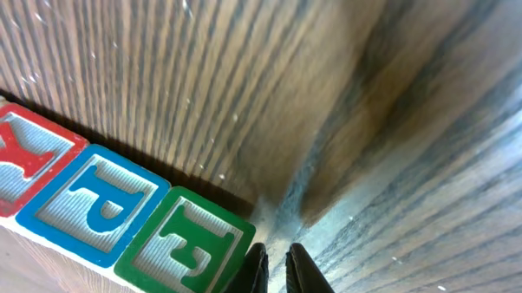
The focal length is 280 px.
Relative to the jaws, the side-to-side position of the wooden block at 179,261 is 2.9 centimetres to the left.
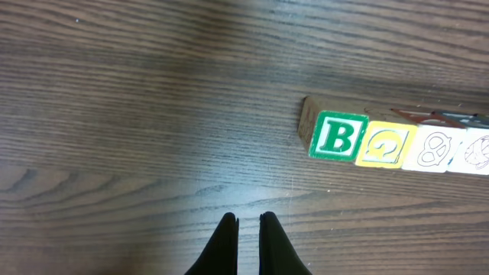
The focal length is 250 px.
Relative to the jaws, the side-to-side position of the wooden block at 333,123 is 5.0 centimetres to the right.
